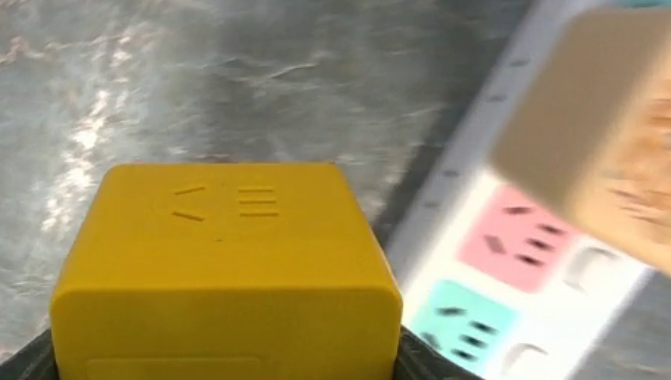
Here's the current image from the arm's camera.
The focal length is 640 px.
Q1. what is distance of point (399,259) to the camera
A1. 9.8 inches.

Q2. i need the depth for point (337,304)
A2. 4.0 inches.

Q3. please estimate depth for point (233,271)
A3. 4.0 inches.

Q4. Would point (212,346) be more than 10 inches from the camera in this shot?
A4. No.

